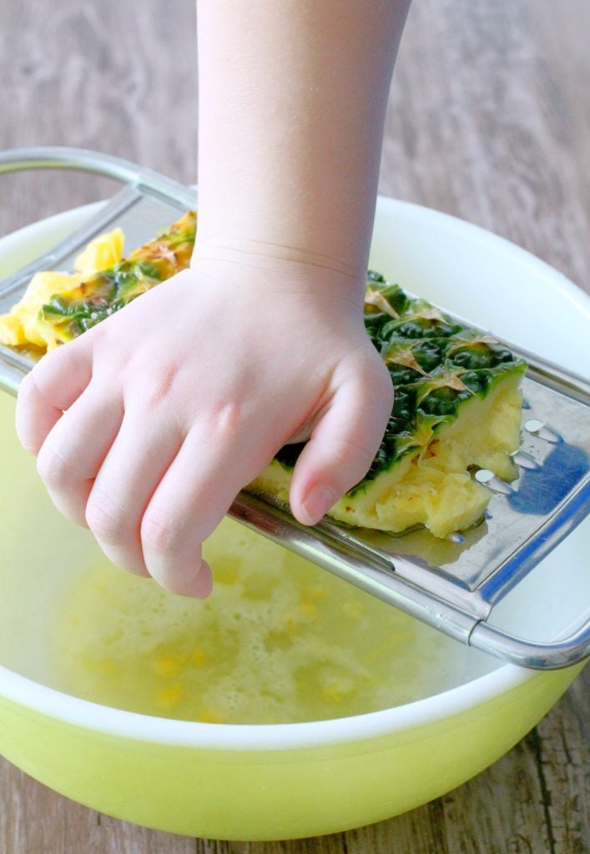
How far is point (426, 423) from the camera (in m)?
0.558
